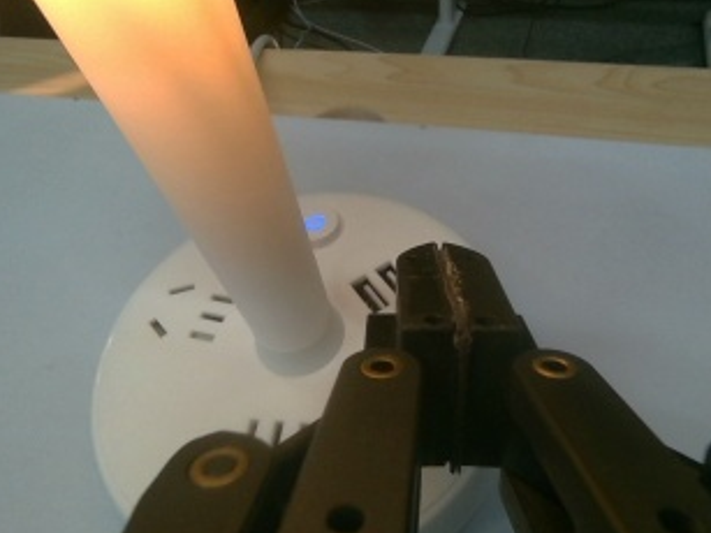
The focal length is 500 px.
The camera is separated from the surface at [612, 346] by 157 mm.
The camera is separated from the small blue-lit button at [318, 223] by 161 mm.
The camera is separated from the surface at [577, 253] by 181 mm.
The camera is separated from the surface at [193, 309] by 149 mm.
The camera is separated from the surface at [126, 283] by 201 mm.
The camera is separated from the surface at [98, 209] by 230 mm.
